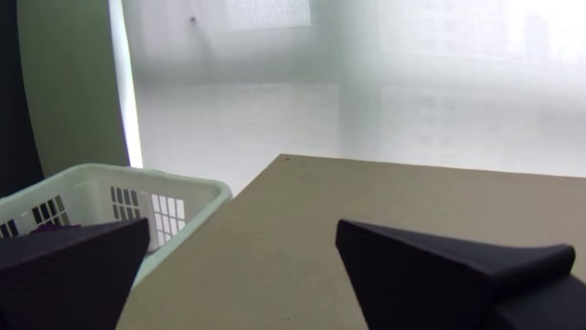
Q1. Of the surface at <145, 237> and the surface at <229, 93>, which lies nearer to the camera?
A1. The surface at <145, 237>

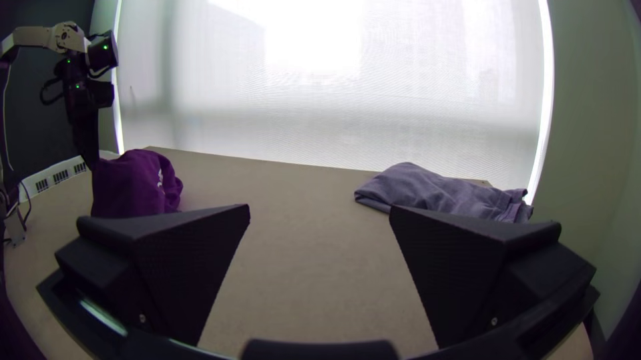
Q2. Of the surface at <491, 69> and the surface at <305, 208>, which lies nearer to the camera?
A2. The surface at <305, 208>

